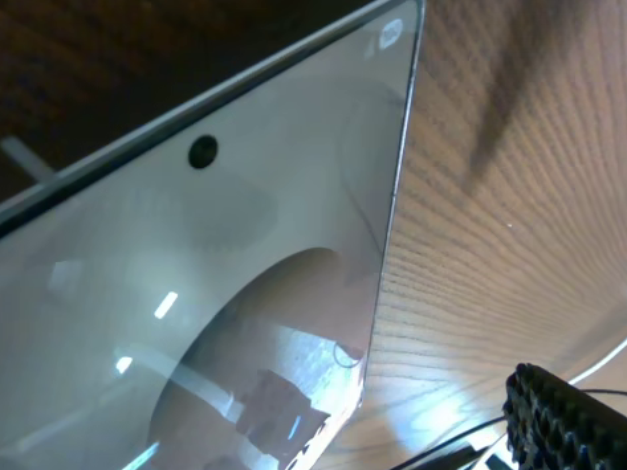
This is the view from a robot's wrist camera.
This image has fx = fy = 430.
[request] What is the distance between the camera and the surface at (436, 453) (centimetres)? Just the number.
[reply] 43.8
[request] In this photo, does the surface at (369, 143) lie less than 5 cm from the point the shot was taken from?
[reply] no
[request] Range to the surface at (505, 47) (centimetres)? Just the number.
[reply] 8.0
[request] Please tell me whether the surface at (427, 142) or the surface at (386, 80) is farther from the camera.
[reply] surface at (427, 142)
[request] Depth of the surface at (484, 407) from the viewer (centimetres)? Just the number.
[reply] 40.7
